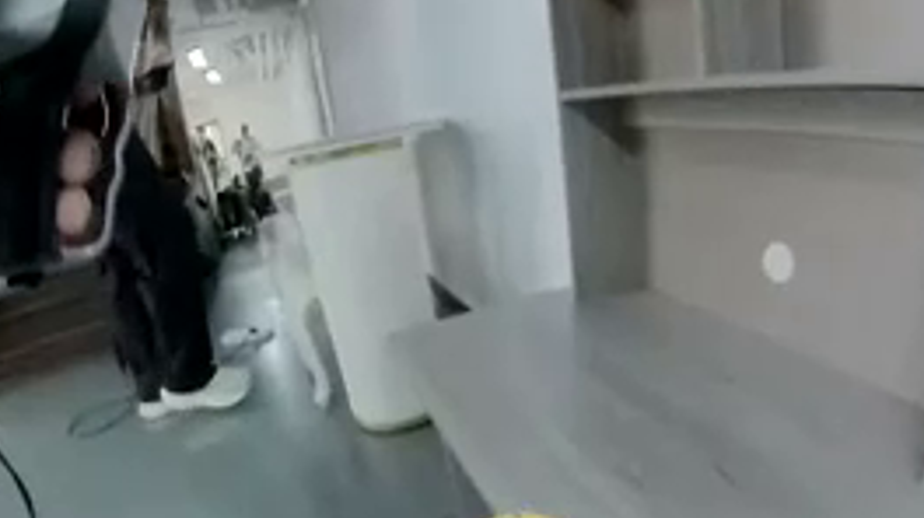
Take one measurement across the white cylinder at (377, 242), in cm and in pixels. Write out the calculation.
Real size ≈ 71.6 cm
Endpoints: (358, 139), (411, 425)
Size in the image = √((411 - 358)² + (425 - 139)²) = 291 px
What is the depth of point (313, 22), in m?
3.19
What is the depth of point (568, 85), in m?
0.75
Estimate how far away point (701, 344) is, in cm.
68.5
